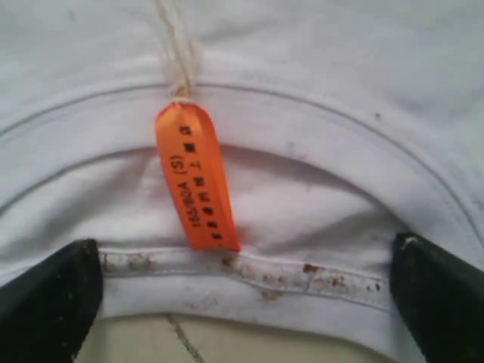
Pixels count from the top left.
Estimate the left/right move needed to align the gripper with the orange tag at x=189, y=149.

left 1.5cm

